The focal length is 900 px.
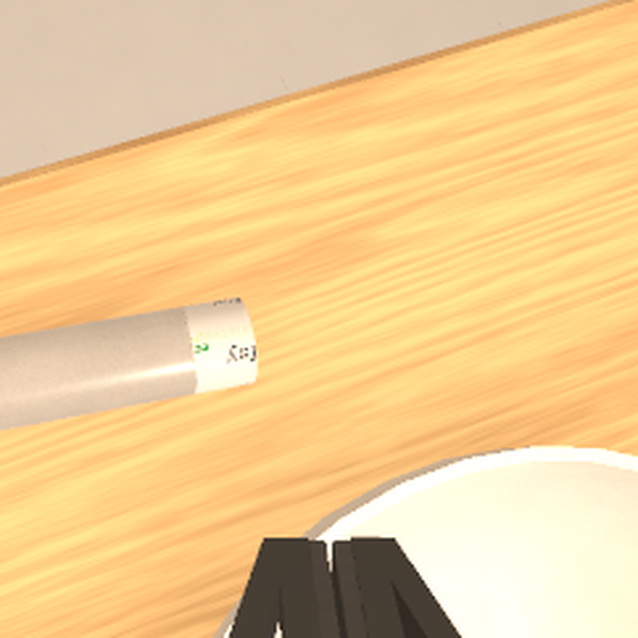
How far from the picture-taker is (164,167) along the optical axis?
0.714 ft

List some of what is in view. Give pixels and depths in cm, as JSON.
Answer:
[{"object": "battery", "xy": [96, 367], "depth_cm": 19.9}]

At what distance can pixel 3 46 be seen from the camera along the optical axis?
0.900 meters

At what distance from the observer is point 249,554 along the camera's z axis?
23.9 cm

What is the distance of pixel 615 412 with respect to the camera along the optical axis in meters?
0.269

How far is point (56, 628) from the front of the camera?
225mm
